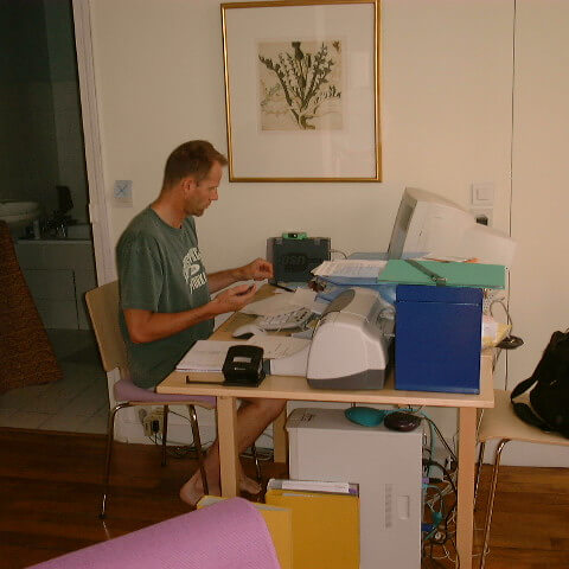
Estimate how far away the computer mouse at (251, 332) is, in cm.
259.6
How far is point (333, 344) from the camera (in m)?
2.13
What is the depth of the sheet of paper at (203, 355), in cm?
239.3
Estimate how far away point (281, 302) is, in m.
2.85
